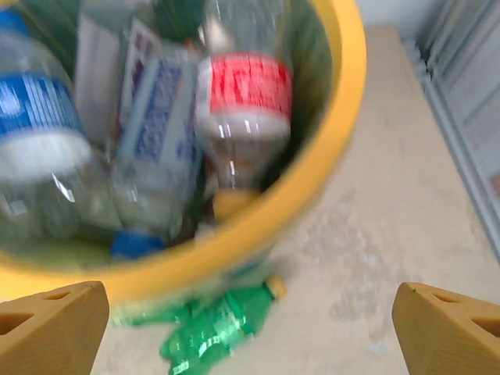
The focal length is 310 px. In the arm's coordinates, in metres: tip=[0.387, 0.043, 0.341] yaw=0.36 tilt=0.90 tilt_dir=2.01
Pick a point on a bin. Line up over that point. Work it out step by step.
Bin: pixel (329, 42)
Where the gripper would land: (276, 318)
Gap right in the picture ≈ 0.043 m
Gap up in the picture ≈ 0.144 m
Picture right, in the arm's axes = (cos(yaw), sin(yaw)) = (cos(0.36), sin(0.36)) = (0.936, 0.352)
Picture up, in the arm's axes = (-sin(yaw), cos(yaw)) = (-0.352, 0.936)
Move = gap right × picture right + gap up × picture up = 0.043 × (0.936, 0.352) + 0.144 × (-0.352, 0.936) = (-0.010, 0.150) m
New position = tip + move = (0.387, 0.043) + (-0.010, 0.150) = (0.377, 0.193) m
Distance to move = √((-0.010)² + 0.150²) = 0.150 m
Lined up before moving (within 0.02 m)? 0.150 ≥ 0.02, so no
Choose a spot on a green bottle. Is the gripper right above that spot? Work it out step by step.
Green bottle: pixel (223, 326)
Where the gripper would land: (276, 318)
Gap right in the picture ≈ -0.057 m
Gap up in the picture ≈ -0.010 m
Picture right, in the arm's axes = (cos(yaw), sin(yaw)) = (cos(0.36), sin(0.36)) = (0.936, 0.352)
Picture up, in the arm's axes = (-sin(yaw), cos(yaw)) = (-0.352, 0.936)
Move = gap right × picture right + gap up × picture up = -0.057 × (0.936, 0.352) + (-0.010) × (-0.352, 0.936) = (-0.050, -0.029) m
New position = tip + move = (0.387, 0.043) + (-0.050, -0.029) = (0.337, 0.014) m
Distance to move = √((-0.050)² + (-0.029)²) = 0.058 m
Lined up (within 0.02 m)? 0.058 ≥ 0.02, so no
